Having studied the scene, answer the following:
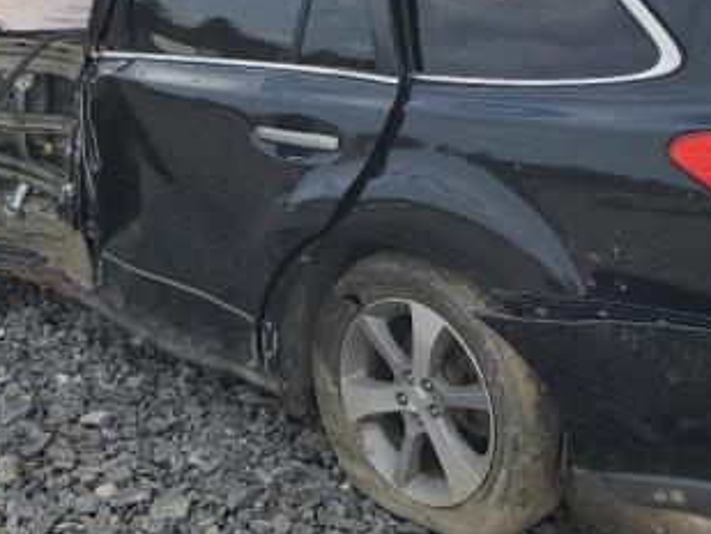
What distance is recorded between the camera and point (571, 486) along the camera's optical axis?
9.18ft

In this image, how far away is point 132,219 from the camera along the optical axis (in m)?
3.58

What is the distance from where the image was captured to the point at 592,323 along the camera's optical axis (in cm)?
257

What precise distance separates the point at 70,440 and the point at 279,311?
2.81 feet

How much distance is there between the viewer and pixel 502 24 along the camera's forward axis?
2.74 meters

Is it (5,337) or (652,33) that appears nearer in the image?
(652,33)

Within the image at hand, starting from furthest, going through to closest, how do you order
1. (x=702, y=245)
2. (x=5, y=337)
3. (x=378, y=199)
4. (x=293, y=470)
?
1. (x=5, y=337)
2. (x=293, y=470)
3. (x=378, y=199)
4. (x=702, y=245)

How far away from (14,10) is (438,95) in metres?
1.95

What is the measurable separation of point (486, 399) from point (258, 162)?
0.88 meters

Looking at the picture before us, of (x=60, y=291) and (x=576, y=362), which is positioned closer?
(x=576, y=362)

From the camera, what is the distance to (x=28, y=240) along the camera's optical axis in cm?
411

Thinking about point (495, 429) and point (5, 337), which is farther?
point (5, 337)

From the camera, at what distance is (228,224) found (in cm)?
327

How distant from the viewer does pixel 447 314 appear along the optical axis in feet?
9.27

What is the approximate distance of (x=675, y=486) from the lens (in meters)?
2.59

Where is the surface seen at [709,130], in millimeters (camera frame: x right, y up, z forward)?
(725, 280, 2389)

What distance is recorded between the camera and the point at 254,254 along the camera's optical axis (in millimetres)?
3230

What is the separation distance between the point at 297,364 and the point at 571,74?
3.80 ft

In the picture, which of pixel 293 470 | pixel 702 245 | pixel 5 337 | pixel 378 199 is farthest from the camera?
pixel 5 337

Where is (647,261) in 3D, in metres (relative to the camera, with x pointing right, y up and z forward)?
(0.62, 0.01, 2.48)

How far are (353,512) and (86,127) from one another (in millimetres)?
1413

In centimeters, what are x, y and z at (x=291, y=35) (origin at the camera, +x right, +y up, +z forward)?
(-17, 62, 312)

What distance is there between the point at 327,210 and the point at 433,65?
0.45 m
